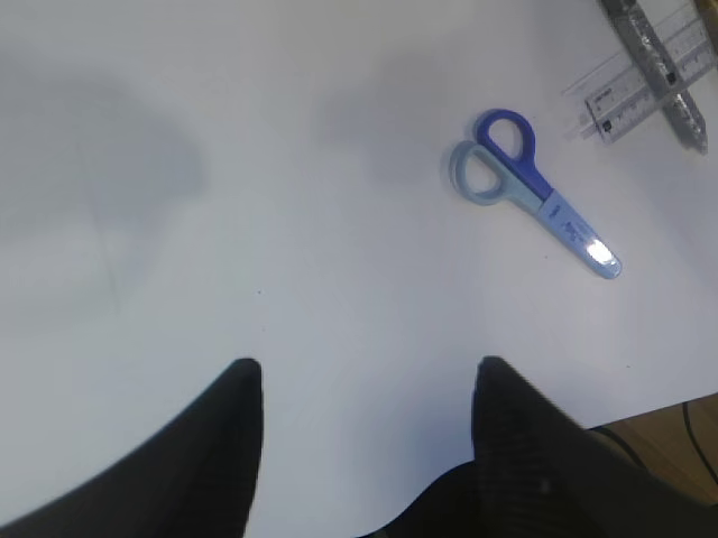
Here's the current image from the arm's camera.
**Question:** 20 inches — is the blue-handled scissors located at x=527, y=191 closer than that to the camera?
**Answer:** Yes

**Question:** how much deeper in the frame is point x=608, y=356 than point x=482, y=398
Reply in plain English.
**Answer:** Point x=608, y=356 is more remote from the camera than point x=482, y=398 by 8 inches.

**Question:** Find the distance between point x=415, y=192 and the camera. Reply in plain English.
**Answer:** Measured from the camera, point x=415, y=192 is 10 inches away.

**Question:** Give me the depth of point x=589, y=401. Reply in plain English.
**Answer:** The range from the camera to point x=589, y=401 is 12 inches.

